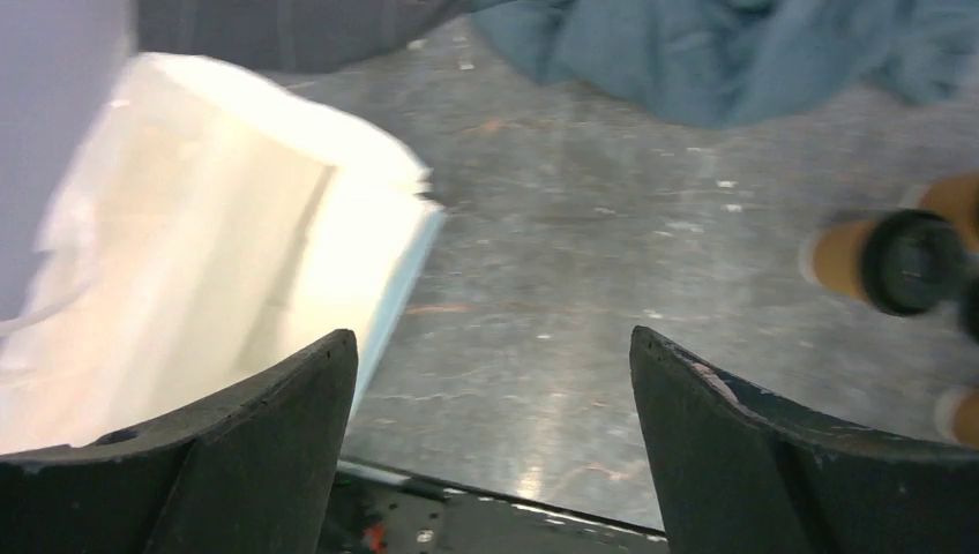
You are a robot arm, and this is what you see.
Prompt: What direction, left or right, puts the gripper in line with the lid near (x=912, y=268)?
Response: right

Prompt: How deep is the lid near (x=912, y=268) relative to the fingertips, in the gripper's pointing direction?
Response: 17.1 cm

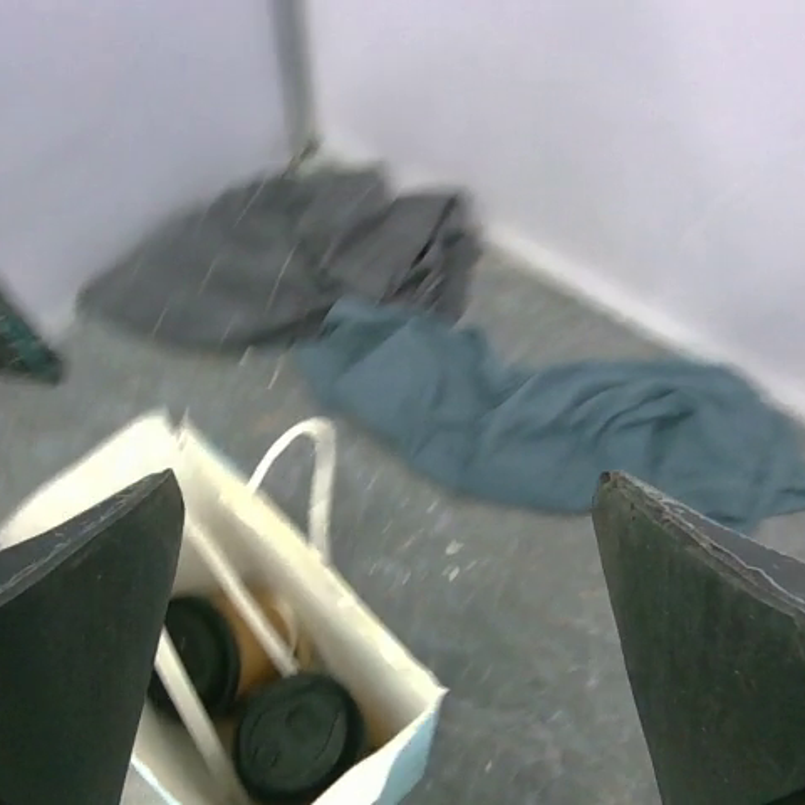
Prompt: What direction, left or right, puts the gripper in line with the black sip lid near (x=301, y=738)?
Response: left

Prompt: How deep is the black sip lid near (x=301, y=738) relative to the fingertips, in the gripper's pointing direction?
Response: 4.4 cm

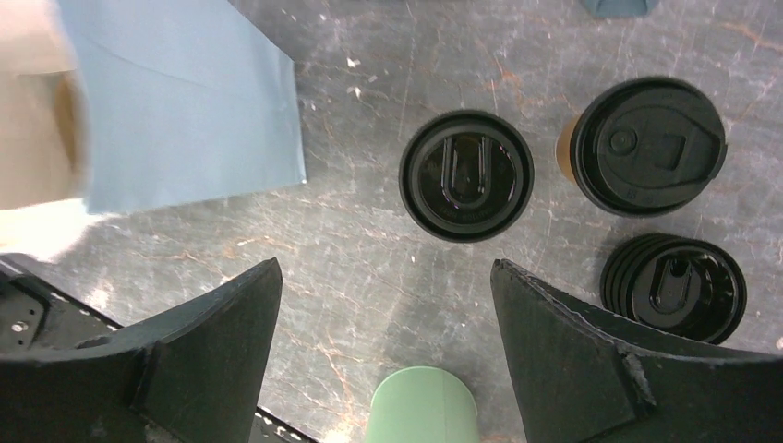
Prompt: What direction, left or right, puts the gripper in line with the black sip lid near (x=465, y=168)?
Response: right

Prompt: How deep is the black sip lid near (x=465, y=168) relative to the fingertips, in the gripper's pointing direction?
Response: 10.6 cm

